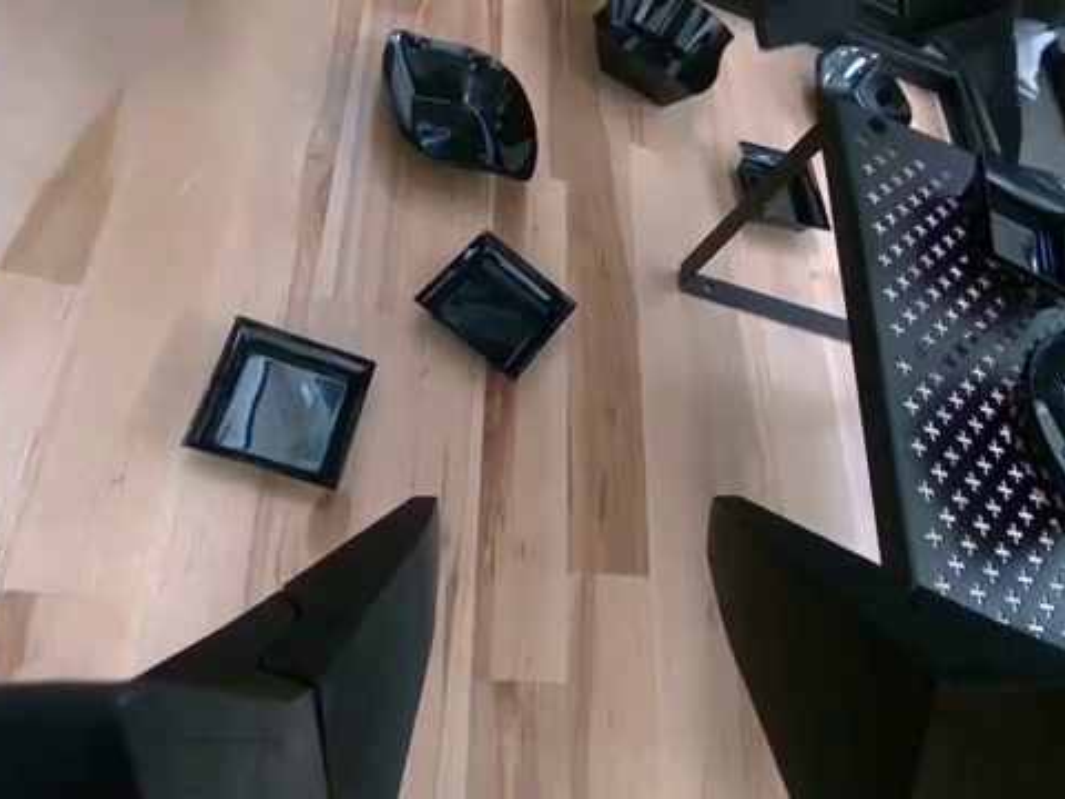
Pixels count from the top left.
Input: camera to the small dish at column 462, row 109 distance pls
(1) 6.1 inches
(2) 9.6 inches
(3) 3.8 inches
(4) 15.3 inches
Output: 4
Input: Judging by the image, how wide do you think the small dish at column 462, row 109 is?
(1) 12.2 inches
(2) 6.3 inches
(3) 3.3 inches
Output: 3
Input: Before I do anything, I need to know how wide the square mini plate at column 285, row 398 is.
(1) 0.6 inches
(2) 2.4 inches
(3) 1.5 inches
(4) 1.0 inches
Output: 2
Input: In this picture, how far from the camera is the small glossy black square plate at column 797, row 211?
(1) 10.3 inches
(2) 18.8 inches
(3) 34.4 inches
(4) 62.8 inches
Output: 2
Input: What's the camera depth reading for the square mini plate at column 285, row 398?
(1) 12.0 inches
(2) 8.4 inches
Output: 1
